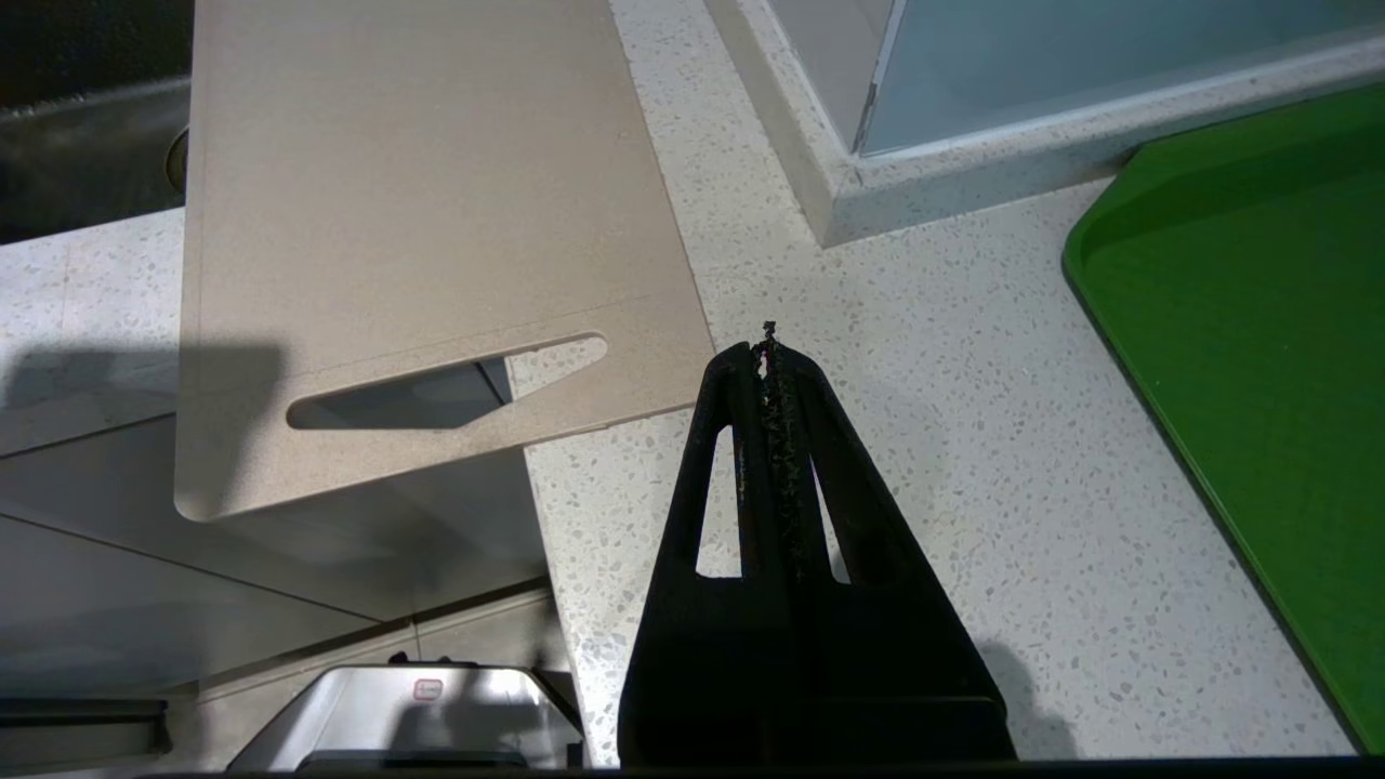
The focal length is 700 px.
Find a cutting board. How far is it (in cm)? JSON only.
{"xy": [435, 230], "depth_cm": 33.7}
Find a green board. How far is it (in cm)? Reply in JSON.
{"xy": [1224, 255], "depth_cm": 35.1}
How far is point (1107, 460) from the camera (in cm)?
30.6
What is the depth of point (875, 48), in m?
0.276
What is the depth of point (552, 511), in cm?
30.1
